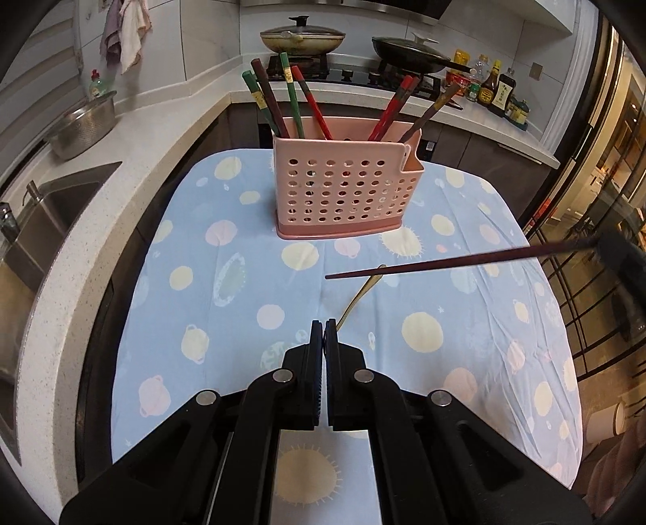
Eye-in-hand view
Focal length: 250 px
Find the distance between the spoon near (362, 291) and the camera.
28.2 cm.
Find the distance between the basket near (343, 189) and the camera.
27.2 cm.
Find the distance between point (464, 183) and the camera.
44.9 cm.
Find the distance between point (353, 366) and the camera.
8.4 cm.
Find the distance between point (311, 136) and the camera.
26.6 cm.
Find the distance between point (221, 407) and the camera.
6.3 cm.
